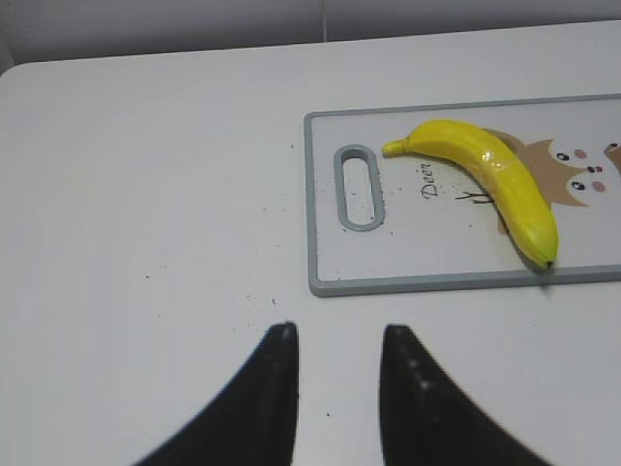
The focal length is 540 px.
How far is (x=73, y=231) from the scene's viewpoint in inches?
18.32

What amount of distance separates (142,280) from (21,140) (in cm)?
23.7

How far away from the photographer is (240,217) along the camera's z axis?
466mm

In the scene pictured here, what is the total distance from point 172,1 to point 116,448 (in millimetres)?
506

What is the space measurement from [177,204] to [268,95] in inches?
6.80

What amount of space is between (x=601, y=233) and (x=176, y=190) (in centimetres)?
35.8

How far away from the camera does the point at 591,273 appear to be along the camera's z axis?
0.404 meters

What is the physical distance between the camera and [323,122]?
53.9 cm

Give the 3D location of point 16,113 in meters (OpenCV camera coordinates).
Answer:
(-0.308, -0.126, 0.582)

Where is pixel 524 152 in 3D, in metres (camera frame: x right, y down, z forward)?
(0.196, -0.074, 0.494)

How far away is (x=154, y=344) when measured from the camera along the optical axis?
1.280 feet

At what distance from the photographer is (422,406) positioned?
0.085 metres

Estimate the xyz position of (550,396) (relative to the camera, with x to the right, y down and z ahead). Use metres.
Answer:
(0.154, 0.105, 0.350)

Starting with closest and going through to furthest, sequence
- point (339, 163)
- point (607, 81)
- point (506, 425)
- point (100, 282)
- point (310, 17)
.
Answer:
1. point (506, 425)
2. point (100, 282)
3. point (339, 163)
4. point (607, 81)
5. point (310, 17)

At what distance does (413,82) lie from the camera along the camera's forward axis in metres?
0.584

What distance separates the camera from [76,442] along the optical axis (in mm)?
349

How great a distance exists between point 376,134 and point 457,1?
0.831 feet

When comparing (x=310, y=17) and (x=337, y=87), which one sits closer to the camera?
(x=337, y=87)

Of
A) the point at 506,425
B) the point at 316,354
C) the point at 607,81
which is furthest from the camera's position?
the point at 607,81

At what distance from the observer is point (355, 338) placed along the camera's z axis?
38.5cm

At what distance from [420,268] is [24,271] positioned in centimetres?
30.9

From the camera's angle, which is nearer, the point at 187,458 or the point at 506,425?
the point at 187,458
